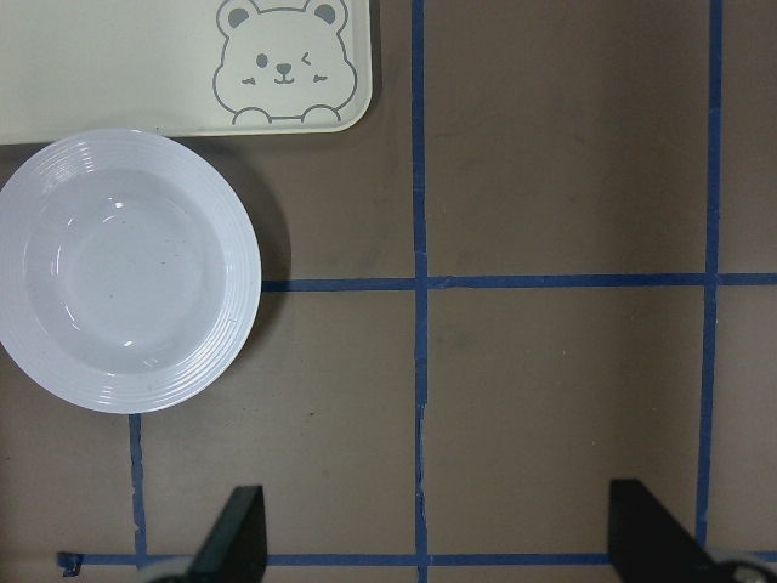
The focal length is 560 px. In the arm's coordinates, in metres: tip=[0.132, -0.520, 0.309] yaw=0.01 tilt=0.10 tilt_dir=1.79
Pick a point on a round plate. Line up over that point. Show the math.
Round plate: at (130, 267)
Going straight down, the gripper lands at: (414, 354)
Error right in the picture ~ -0.234 m
Error up in the picture ~ 0.078 m
Picture right, in the arm's axes = (cos(yaw), sin(yaw)) = (cos(0.01), sin(0.01)) = (1.000, 0.010)
Picture up, in the arm's axes = (-sin(yaw), cos(yaw)) = (-0.010, 1.000)
Move = error right * picture right + error up * picture up = -0.234 * (1.000, 0.010) + 0.078 * (-0.010, 1.000) = (-0.235, 0.076) m
New position = tip + move = (0.132, -0.520) + (-0.235, 0.076) = (-0.103, -0.444) m
Distance to move = sqrt((-0.235)**2 + 0.076**2) = 0.247 m
Lined up before the move (within 0.02 m)? 0.247 >= 0.02, so no
